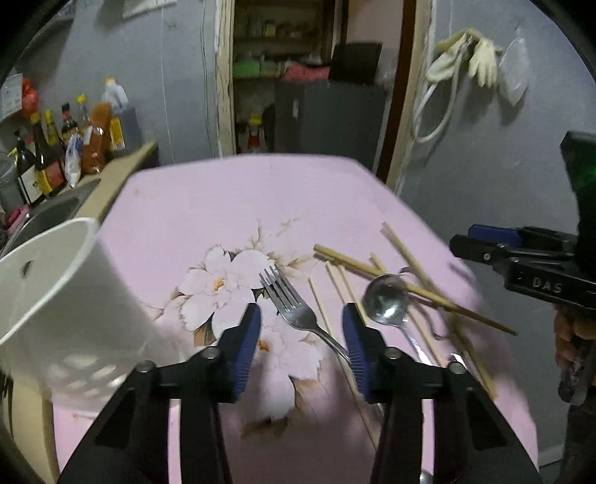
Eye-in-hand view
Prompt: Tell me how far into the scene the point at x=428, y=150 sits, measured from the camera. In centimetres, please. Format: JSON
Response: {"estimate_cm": 81.4}

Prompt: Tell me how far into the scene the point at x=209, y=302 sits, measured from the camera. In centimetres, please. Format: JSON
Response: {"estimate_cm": 18.7}

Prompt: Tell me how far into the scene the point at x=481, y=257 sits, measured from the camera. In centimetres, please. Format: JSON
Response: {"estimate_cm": 13.4}

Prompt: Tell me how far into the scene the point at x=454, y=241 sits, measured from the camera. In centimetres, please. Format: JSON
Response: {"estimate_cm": 15.7}

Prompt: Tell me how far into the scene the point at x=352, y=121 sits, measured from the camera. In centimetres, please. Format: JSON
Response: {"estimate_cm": 104.2}

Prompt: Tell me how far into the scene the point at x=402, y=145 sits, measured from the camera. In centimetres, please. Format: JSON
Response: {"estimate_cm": 82.7}

